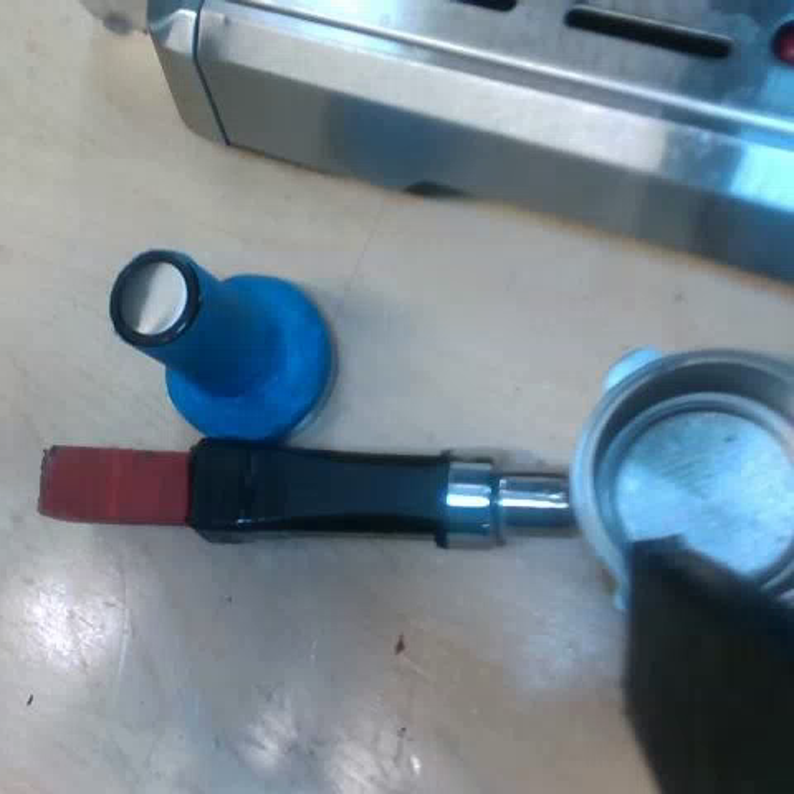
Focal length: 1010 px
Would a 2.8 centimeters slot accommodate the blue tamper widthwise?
No.
